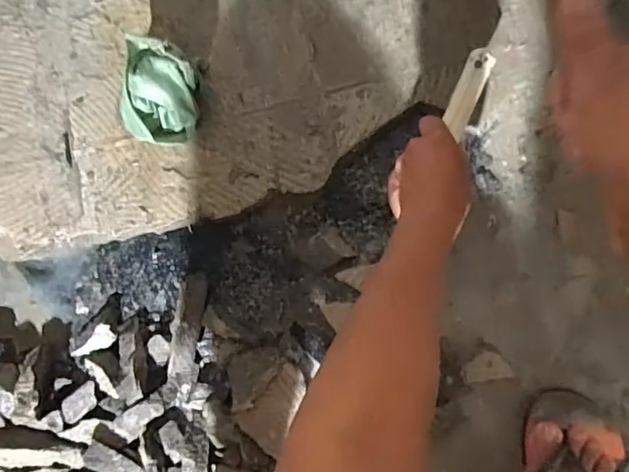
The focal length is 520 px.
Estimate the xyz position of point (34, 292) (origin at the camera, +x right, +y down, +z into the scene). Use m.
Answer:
(-0.361, 0.073, 0.661)

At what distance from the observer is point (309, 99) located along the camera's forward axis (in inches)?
23.84

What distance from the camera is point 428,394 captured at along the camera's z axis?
31.7cm

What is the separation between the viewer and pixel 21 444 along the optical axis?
0.61m

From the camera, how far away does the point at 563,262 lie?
0.58 m

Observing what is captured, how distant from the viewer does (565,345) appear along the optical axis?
0.58 metres

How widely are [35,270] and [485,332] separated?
56.6 centimetres

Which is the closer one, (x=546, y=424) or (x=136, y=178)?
(x=546, y=424)

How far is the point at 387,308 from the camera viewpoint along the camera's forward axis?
1.065 feet

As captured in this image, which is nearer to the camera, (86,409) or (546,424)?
(546,424)

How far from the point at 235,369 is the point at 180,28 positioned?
0.41 meters

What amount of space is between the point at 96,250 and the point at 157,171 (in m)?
0.14

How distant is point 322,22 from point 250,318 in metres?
0.36

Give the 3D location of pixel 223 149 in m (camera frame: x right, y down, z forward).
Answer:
(-0.107, -0.102, 0.611)

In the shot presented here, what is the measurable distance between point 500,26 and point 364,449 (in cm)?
49.9

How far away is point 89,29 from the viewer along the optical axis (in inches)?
25.06

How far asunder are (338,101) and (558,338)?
363 mm

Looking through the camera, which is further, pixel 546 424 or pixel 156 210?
pixel 156 210

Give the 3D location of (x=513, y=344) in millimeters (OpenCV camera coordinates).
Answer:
(226, 123, 592)

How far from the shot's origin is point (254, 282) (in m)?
0.63

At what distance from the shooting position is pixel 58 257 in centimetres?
65.5
